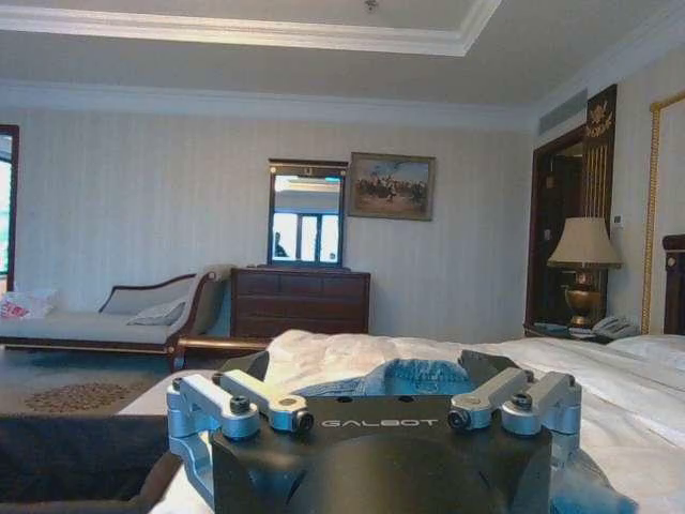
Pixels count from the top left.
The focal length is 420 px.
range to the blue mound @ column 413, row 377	0.70 meters.
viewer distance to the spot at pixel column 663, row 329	2.35 meters.
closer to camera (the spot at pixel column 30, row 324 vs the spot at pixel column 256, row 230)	The spot at pixel column 30, row 324.
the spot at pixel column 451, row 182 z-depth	4.00 meters.
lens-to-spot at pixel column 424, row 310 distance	4.00 meters.
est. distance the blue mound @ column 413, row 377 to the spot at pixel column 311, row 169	3.40 meters.
